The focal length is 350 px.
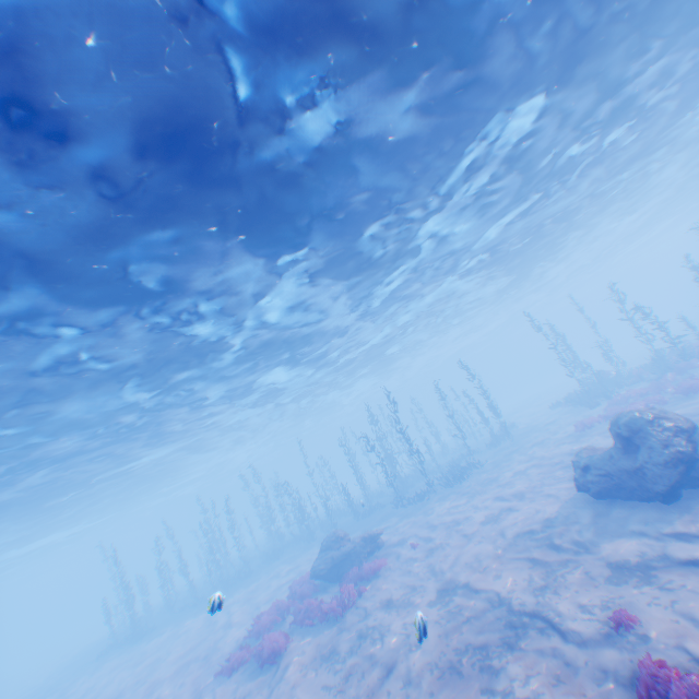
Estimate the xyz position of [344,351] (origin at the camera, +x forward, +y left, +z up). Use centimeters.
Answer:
(2980, 42, -14)

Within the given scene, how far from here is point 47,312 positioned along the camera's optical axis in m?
10.3

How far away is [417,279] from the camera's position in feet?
73.4

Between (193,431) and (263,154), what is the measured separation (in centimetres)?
2715

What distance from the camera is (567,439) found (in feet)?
68.1

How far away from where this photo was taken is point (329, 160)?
10.1m

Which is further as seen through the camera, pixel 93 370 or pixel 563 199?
pixel 563 199

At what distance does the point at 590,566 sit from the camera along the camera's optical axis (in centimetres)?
886

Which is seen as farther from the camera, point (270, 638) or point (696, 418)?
point (696, 418)

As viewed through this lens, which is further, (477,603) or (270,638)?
(270,638)

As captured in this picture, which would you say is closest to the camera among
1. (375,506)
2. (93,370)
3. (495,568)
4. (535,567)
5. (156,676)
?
(535,567)

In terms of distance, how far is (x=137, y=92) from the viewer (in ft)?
21.2

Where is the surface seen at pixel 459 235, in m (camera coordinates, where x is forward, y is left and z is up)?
(19.25, -6.05, 6.29)

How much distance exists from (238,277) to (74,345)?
6071 mm

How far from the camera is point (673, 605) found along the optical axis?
21.7 feet

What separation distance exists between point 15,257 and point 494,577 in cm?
1542

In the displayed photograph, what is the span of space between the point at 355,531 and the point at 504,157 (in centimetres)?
2460

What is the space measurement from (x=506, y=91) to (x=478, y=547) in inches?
614

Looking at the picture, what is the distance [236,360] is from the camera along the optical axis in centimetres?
2042

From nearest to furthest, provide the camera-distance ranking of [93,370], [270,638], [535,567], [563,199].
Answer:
[535,567], [270,638], [93,370], [563,199]

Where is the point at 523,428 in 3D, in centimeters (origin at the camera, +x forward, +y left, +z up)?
(3086, -1538, -699)

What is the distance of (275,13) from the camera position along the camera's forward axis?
6383mm

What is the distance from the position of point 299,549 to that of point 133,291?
1024 inches
